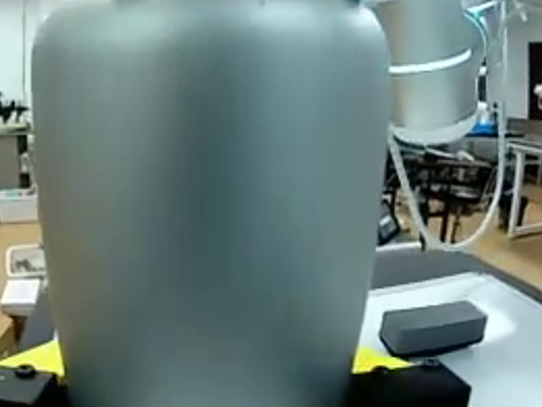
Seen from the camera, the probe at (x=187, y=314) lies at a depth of 6 centimeters.
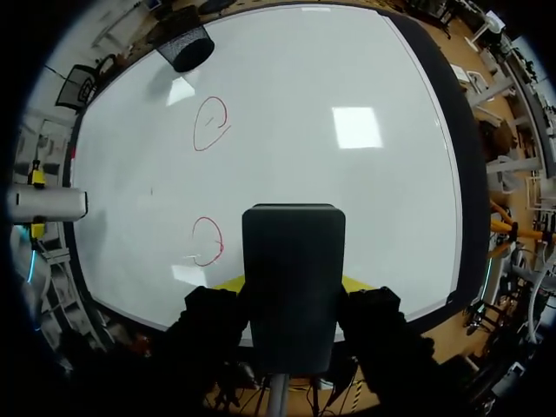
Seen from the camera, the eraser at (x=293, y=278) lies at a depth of 8 centimeters.
